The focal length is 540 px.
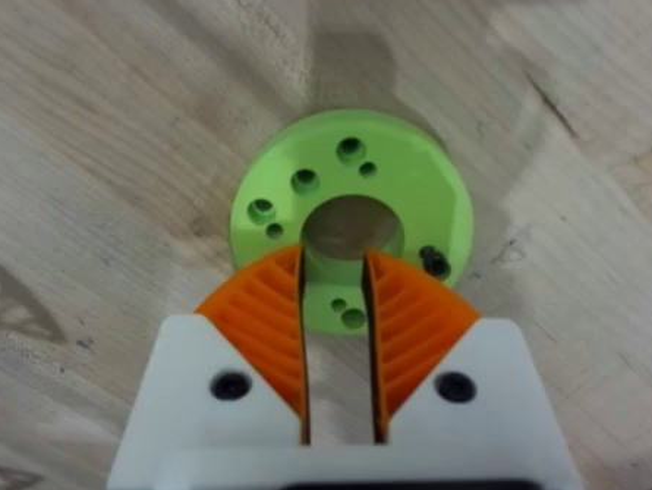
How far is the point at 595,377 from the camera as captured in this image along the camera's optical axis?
251 millimetres

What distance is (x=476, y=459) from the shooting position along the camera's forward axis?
108mm

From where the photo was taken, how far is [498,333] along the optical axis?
5.85 inches

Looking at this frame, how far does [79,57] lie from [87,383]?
0.151 meters

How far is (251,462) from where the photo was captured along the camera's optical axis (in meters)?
0.108

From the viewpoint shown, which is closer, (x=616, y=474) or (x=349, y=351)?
(x=349, y=351)

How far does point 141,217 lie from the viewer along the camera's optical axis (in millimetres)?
212

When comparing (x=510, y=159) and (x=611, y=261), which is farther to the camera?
(x=611, y=261)

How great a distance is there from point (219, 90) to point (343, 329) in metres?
0.098

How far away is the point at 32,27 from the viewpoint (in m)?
0.178

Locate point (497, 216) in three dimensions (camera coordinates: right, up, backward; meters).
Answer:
(0.067, 0.011, -0.211)

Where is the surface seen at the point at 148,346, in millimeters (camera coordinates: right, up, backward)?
(-80, -46, -243)

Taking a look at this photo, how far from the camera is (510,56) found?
18.1 centimetres

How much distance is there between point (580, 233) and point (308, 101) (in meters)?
0.120

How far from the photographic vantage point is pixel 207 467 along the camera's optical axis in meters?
0.106

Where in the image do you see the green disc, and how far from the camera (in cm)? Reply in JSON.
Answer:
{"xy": [352, 209], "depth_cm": 21.0}

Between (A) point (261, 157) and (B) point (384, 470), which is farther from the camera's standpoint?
(A) point (261, 157)

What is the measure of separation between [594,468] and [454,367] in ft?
0.663
